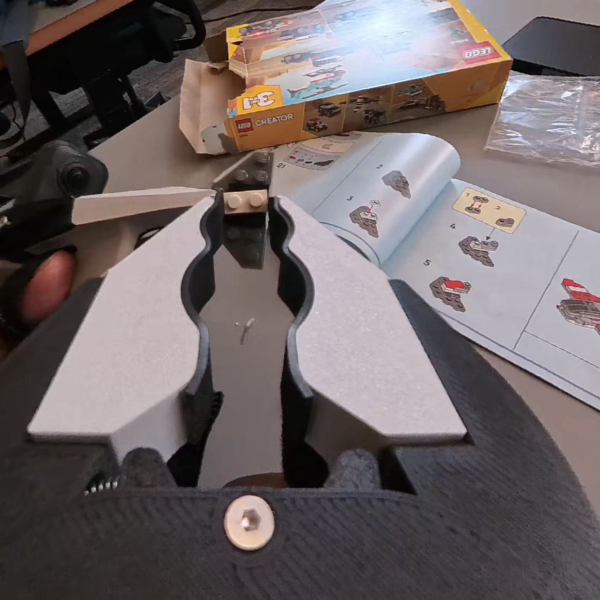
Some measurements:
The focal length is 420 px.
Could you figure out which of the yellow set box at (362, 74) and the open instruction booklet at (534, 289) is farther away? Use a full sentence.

Checking the yellow set box at (362, 74) against the open instruction booklet at (534, 289), the farther from the camera turns out to be the yellow set box.

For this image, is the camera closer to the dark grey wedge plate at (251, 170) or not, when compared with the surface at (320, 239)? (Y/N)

N

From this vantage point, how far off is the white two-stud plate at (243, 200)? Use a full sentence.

The depth at the white two-stud plate at (243, 200) is 14.9 cm.

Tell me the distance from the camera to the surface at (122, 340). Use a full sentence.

The estimated depth of the surface at (122, 340) from the camera is 7.7 cm.

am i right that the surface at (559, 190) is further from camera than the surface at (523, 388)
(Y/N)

Y

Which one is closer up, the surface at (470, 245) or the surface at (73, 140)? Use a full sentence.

Looking at the surface at (470, 245) and the surface at (73, 140), what sits nearer the lens is the surface at (470, 245).

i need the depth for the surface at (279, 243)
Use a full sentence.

Looking through the camera, the surface at (279, 243) is about 12.2 cm away.

